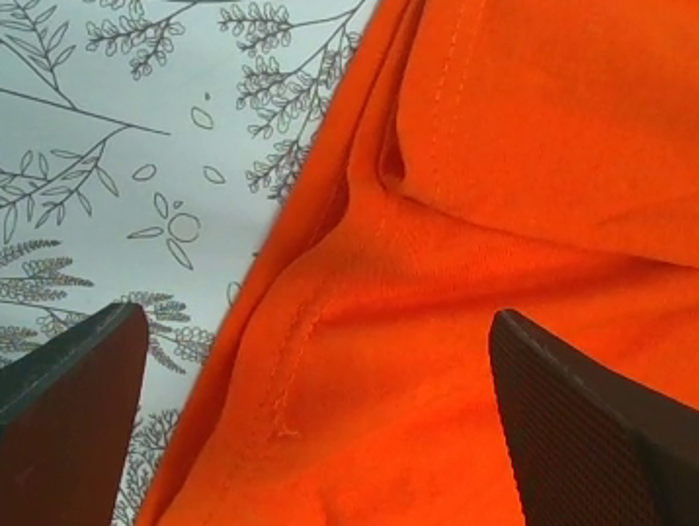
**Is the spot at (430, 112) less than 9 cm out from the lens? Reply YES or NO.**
NO

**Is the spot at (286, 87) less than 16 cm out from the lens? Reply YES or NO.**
NO

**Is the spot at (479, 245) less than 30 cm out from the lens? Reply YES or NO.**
YES

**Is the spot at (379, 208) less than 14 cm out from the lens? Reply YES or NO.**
NO

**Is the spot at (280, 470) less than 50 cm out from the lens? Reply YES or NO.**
YES

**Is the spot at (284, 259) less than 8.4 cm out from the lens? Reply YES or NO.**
NO

